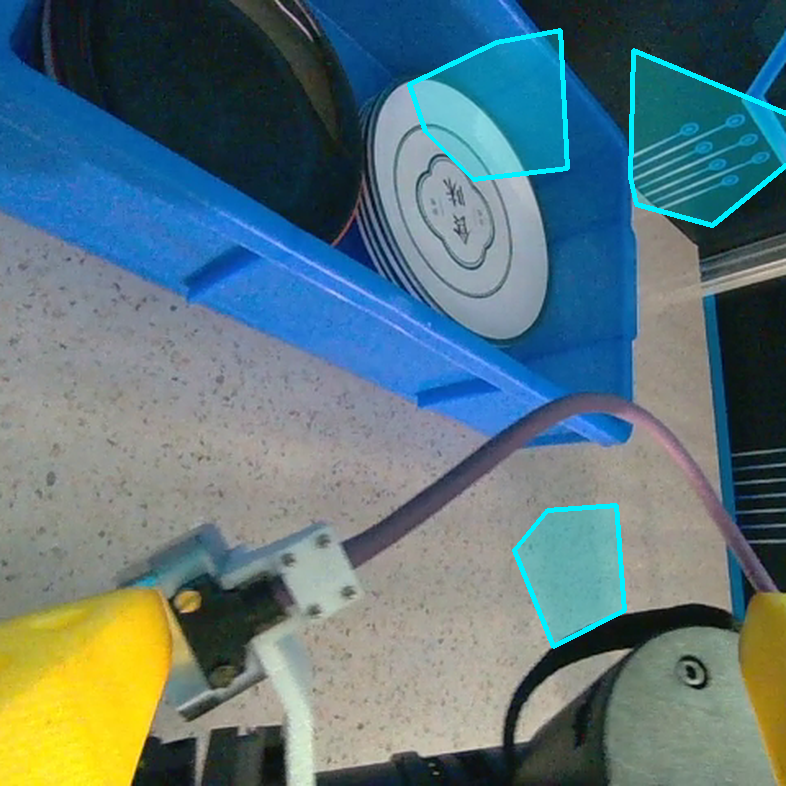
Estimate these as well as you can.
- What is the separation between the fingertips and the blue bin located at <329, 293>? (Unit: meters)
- approximately 0.191 m
